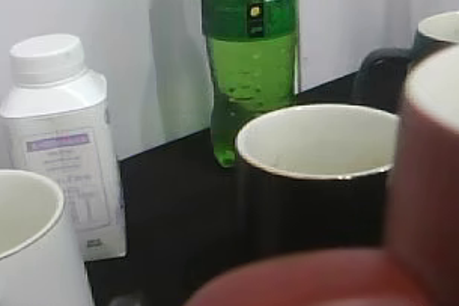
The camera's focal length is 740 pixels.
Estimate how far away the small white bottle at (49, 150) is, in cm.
38.5
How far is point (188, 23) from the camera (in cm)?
54.5
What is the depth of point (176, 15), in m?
0.537
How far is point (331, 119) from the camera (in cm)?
35.9
